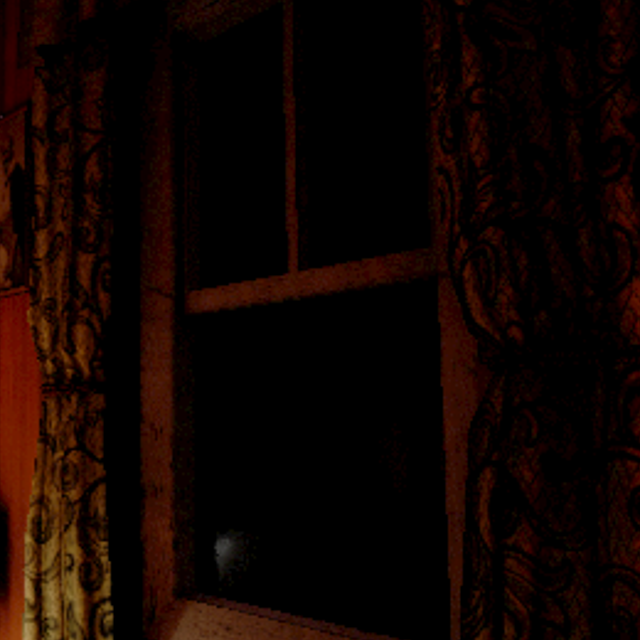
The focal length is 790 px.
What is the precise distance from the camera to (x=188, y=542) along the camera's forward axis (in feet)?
6.68

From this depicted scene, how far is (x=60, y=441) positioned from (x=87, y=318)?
0.37 metres

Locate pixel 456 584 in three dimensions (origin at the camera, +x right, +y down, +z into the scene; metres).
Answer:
(0.25, 0.47, 1.39)

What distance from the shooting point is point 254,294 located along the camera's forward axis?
1.88 metres

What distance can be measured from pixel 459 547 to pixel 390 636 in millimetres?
315

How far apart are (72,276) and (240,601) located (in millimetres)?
932

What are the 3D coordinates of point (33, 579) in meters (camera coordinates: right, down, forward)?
(-0.76, 0.70, 2.21)

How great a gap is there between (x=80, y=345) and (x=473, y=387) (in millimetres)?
1170

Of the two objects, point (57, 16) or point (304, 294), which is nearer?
point (304, 294)

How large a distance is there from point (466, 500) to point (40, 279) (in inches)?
58.7

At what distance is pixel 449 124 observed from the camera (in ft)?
4.22

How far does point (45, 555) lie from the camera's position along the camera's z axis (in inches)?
86.5

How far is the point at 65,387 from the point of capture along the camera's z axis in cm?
218

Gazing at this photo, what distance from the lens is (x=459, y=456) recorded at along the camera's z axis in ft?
4.55

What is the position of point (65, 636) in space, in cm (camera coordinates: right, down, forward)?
(-65, 82, 211)

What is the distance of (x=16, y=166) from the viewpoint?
280cm

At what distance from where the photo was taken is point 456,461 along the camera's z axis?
1395mm

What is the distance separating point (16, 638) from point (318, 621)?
1.40m

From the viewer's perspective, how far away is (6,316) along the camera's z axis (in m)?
2.82
